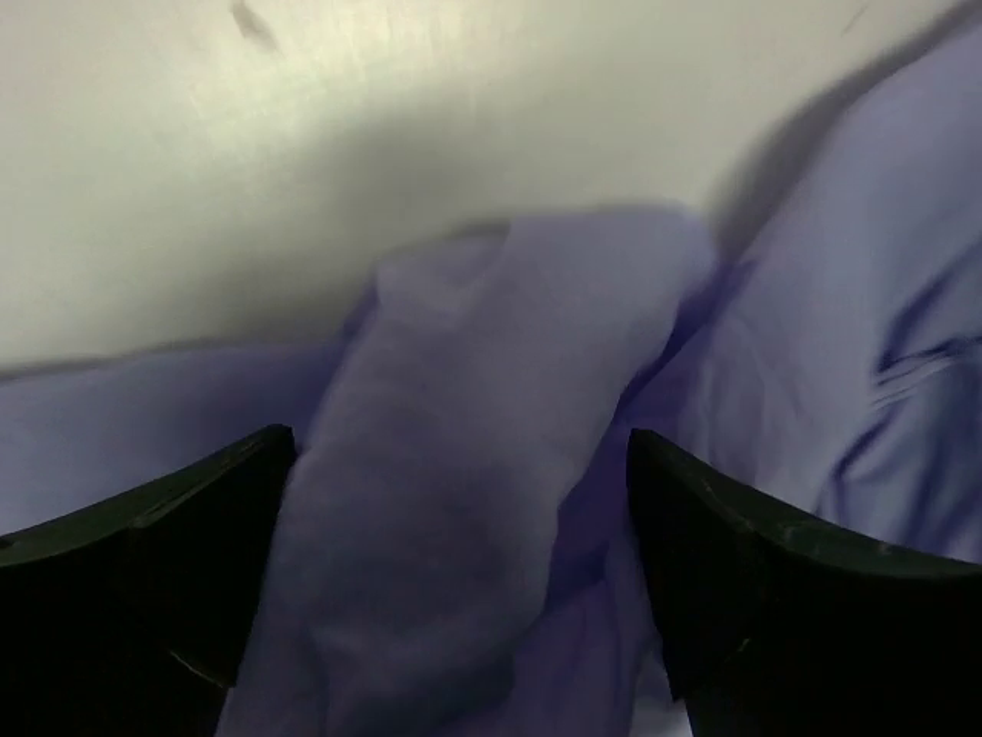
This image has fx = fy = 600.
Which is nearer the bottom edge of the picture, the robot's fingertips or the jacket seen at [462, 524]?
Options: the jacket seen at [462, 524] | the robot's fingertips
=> the jacket seen at [462, 524]
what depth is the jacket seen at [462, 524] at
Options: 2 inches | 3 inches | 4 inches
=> 4 inches
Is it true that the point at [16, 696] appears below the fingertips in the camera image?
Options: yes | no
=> yes
